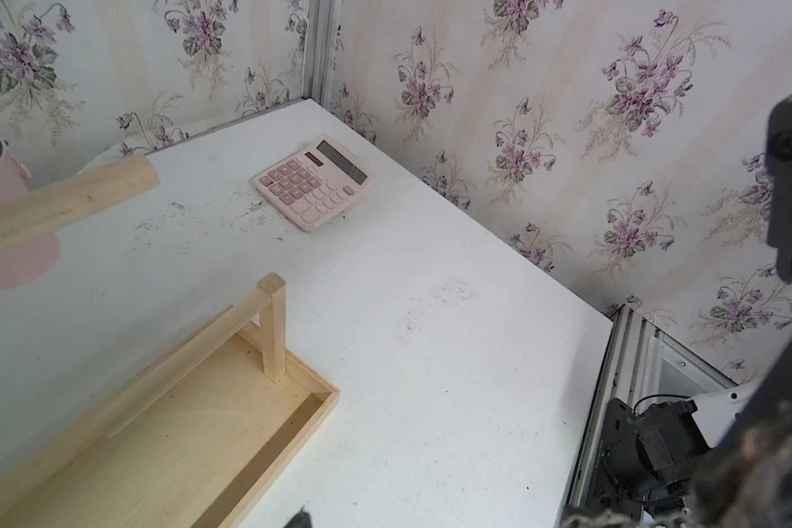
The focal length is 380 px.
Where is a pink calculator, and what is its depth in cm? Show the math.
Position in the image: (317, 182)
Endpoints: (277, 207), (356, 157)
Size in pixels = √((356 - 277)² + (207 - 157)²) = 93 px
Physical size ≈ 14.8 cm
Depth = focal length × physical size / size in pixels = 380 × 14.8 / 93 = 60.5 cm
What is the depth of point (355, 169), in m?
0.608
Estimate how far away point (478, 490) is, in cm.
43.3
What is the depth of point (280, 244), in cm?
52.2
